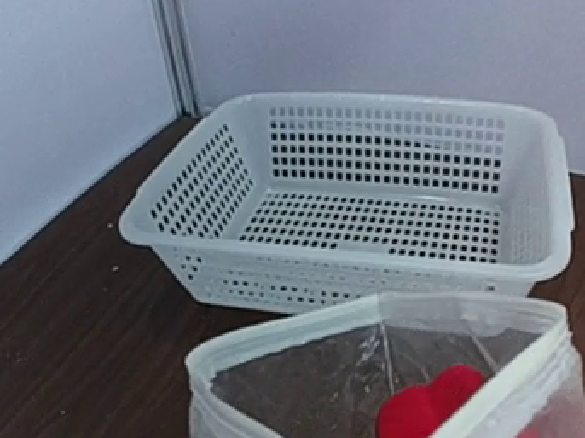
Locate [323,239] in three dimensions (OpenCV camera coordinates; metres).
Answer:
(0.030, 0.020, 0.560)

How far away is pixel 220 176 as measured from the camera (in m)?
0.58

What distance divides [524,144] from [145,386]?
1.369 ft

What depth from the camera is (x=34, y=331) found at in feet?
1.70

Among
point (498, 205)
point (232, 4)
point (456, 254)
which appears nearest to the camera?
point (456, 254)

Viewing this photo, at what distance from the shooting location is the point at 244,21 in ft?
2.62

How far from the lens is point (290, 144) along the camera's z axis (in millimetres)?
627

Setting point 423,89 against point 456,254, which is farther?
point 423,89

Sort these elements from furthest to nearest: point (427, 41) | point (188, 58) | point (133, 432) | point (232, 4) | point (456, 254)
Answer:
1. point (188, 58)
2. point (232, 4)
3. point (427, 41)
4. point (456, 254)
5. point (133, 432)

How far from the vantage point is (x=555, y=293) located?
468mm

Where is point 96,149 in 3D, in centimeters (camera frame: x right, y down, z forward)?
(-27.3, -10.2, 77.0)

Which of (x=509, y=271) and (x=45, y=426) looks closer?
(x=509, y=271)

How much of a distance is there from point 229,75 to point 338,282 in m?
0.53

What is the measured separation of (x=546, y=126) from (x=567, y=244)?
0.18m

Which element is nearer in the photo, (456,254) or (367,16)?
(456,254)

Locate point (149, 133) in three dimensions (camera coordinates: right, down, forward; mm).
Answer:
(-220, -133, 862)

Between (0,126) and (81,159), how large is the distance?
138 millimetres

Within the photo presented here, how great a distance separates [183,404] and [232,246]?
0.13 meters

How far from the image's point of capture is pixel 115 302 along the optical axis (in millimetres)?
537

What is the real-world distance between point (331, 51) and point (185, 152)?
1.035ft

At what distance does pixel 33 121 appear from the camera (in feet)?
2.19

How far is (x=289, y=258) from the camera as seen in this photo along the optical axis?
1.316 feet

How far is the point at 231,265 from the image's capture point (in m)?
0.44
